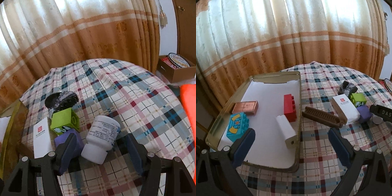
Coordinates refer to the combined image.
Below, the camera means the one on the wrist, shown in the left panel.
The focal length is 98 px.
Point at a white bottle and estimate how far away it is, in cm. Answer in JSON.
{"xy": [101, 138], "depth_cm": 10.5}
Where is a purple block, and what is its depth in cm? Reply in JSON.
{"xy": [78, 145], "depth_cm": 12.3}
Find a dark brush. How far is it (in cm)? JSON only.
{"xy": [62, 101], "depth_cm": 17.8}
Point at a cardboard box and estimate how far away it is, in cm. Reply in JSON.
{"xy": [177, 70], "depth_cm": 53.3}
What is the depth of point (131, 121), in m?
0.136
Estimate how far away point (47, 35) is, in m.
0.343
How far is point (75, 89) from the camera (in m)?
0.234
